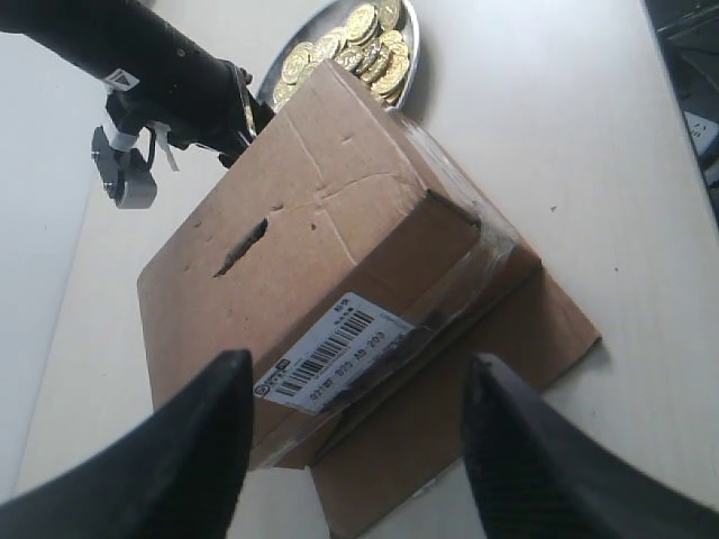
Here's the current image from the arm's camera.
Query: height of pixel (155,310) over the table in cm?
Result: 10.6
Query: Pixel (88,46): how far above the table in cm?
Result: 19.7
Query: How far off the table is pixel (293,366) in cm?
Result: 8.9
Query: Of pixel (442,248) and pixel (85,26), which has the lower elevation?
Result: pixel (442,248)
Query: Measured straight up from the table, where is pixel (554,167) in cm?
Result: 0.0
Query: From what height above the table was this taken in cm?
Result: 27.3
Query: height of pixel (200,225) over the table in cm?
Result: 10.6
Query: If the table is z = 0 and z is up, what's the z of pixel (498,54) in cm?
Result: 0.0
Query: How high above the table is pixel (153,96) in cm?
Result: 15.0
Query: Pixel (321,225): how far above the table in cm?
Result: 10.5
